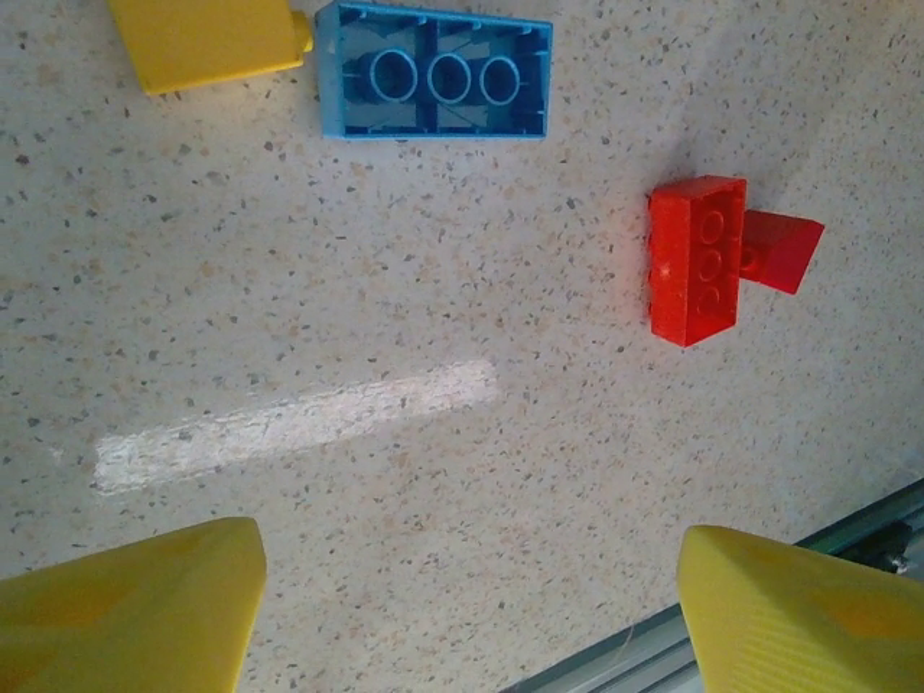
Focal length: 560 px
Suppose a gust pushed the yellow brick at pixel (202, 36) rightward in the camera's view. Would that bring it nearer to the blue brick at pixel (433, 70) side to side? yes
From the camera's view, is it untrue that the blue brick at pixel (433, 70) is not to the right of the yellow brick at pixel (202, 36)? yes
